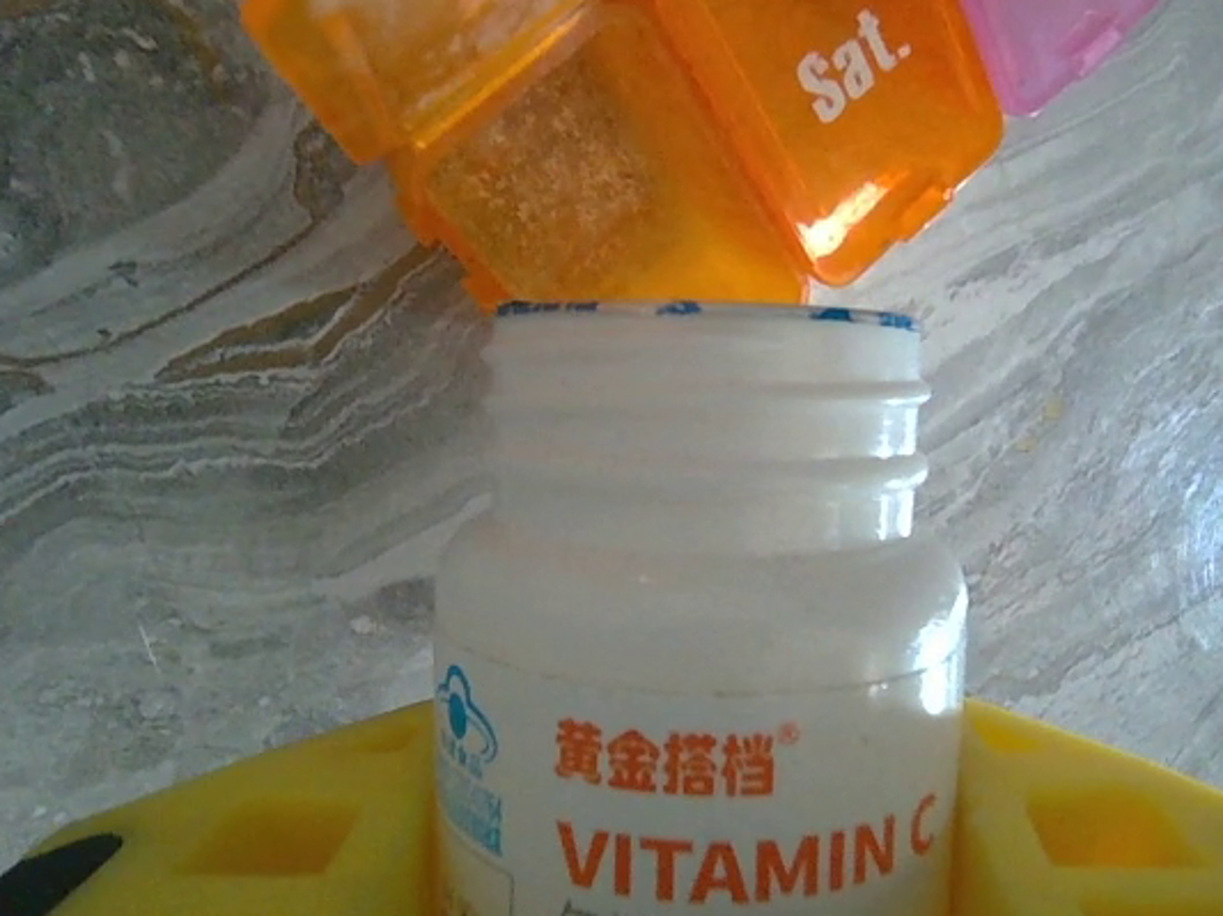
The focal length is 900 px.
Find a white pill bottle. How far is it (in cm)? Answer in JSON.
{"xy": [700, 620], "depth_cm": 6.3}
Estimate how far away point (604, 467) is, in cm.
6.7
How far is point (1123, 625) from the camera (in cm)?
18.9
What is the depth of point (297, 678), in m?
0.113
